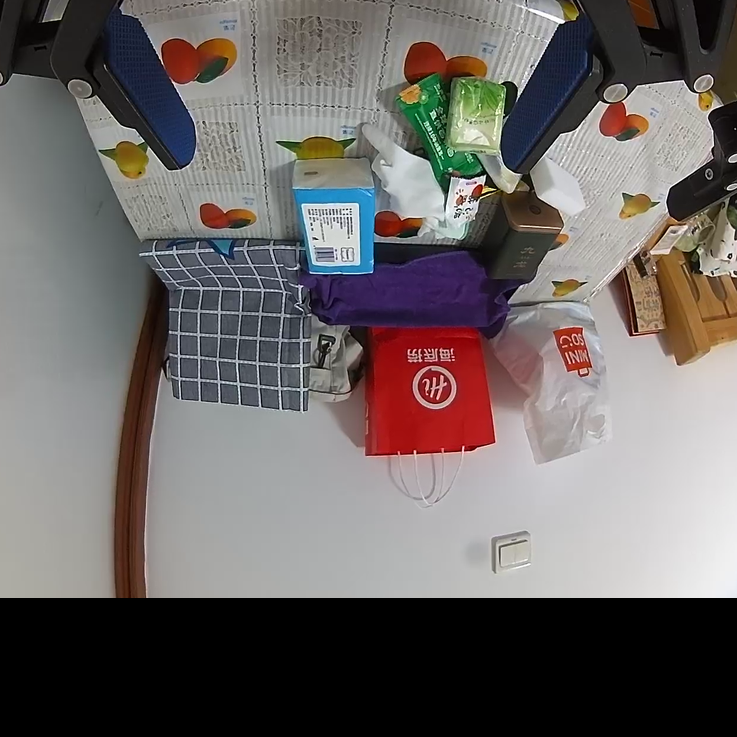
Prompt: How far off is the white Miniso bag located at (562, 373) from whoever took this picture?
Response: approx. 60.5 centimetres

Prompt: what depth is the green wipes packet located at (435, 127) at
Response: approx. 33.9 centimetres

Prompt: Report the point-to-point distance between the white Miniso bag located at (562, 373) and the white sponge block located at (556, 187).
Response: approx. 38.3 centimetres

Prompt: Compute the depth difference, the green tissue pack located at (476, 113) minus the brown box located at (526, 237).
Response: approx. -12.2 centimetres

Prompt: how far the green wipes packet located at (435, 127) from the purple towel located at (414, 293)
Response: approx. 36.3 centimetres

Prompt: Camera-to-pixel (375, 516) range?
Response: approx. 65.0 centimetres

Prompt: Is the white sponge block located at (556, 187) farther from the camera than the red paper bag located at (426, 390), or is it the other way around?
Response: the red paper bag

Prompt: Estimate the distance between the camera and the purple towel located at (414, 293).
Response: approx. 66.4 centimetres

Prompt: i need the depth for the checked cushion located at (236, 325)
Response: approx. 61.7 centimetres

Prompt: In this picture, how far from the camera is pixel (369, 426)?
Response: approx. 67.6 centimetres

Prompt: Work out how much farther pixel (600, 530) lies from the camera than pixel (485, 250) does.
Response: approx. 10.7 centimetres

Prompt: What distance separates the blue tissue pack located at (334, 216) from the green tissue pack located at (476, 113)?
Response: approx. 19.4 centimetres

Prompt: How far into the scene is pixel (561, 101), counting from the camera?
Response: approx. 6.9 centimetres

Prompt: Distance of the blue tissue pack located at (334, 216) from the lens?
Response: approx. 40.6 centimetres

